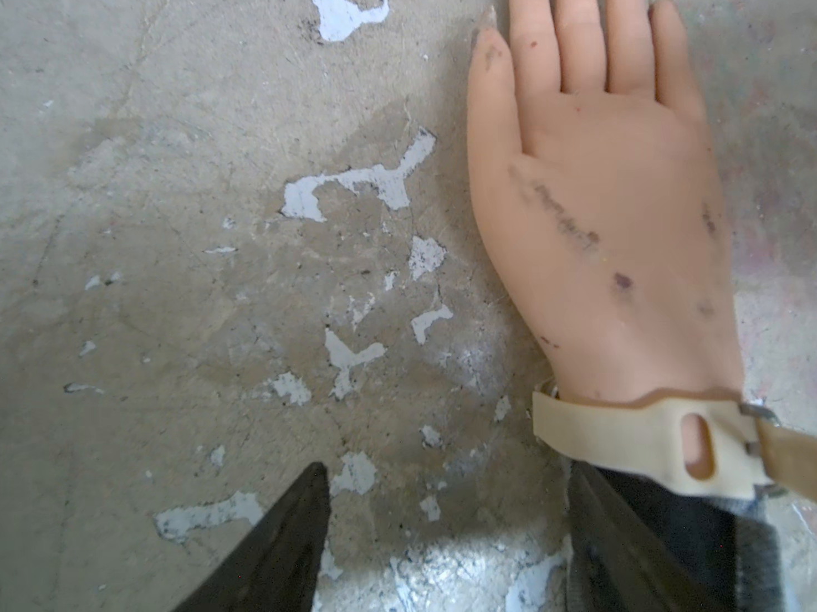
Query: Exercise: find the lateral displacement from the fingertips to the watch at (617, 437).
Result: right 4.2 cm
